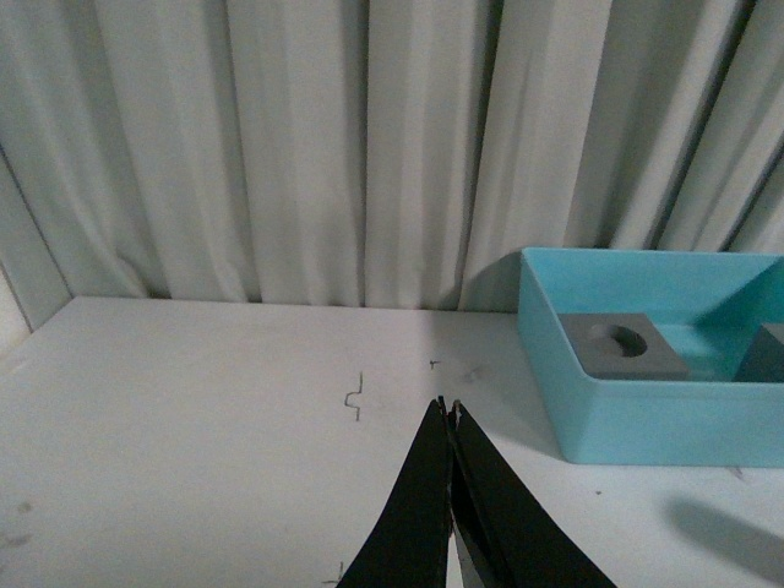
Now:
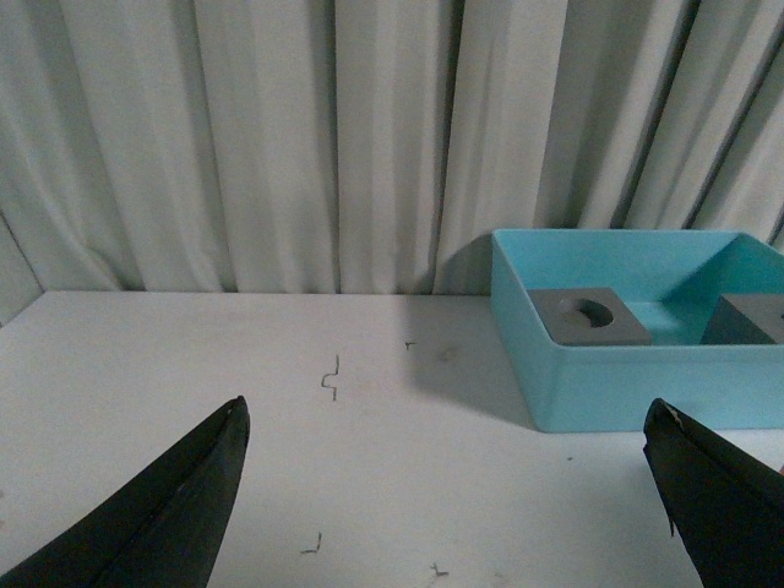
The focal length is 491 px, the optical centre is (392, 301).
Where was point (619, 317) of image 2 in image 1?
[653, 347]
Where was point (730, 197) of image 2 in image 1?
[775, 218]
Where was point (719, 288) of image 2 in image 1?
[759, 314]
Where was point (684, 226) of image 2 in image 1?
[723, 244]
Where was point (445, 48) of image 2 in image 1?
[479, 62]
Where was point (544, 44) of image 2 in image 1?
[583, 60]
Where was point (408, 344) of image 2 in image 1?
[433, 363]
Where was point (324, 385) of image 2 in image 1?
[347, 404]
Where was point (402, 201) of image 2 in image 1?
[430, 216]
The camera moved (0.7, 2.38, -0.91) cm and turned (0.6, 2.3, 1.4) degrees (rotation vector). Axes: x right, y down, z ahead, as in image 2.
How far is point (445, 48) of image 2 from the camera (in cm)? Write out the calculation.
In image 1: (479, 62)
Lens distortion: small
Corrected for the turn = (479, 62) rotated by (-0.6, -2.3, -1.4) degrees = (453, 68)
Shift in y = 68 - 48 = 20 px
Pixels from centre = 68 - 301 = -233 px
Depth = (focal length × move down - pixels from centre × move ahead) / shift = (491 × 2.38 - (-233) × (-0.91)) / 20 = (1168.58 - 212.03) / 20 = 956.55 / 20 = 47.8 cm
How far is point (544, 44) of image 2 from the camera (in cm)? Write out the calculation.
In image 1: (583, 60)
Lens distortion: small
Corrected for the turn = (583, 60) rotated by (-0.6, -2.3, -1.4) degrees = (554, 65)
Shift in y = 65 - 44 = 21 px
Pixels from centre = 65 - 301 = -236 px
Depth = (focal length × move down - pixels from centre × move ahead) / shift = (491 × 2.38 - (-236) × (-0.91)) / 21 = (1168.58 - 214.76) / 21 = 953.82 / 21 = 45.4 cm
